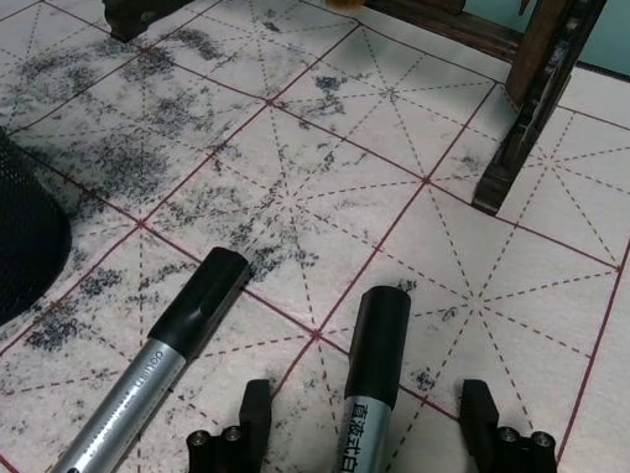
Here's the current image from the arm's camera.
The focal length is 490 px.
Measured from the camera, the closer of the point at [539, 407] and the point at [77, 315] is the point at [539, 407].
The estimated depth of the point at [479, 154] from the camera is 259mm.
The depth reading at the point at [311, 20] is 334mm.
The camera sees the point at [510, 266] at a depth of 217mm.
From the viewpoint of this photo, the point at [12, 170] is 195mm away.
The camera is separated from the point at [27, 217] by 204mm.
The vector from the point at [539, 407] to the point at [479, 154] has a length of 137mm.
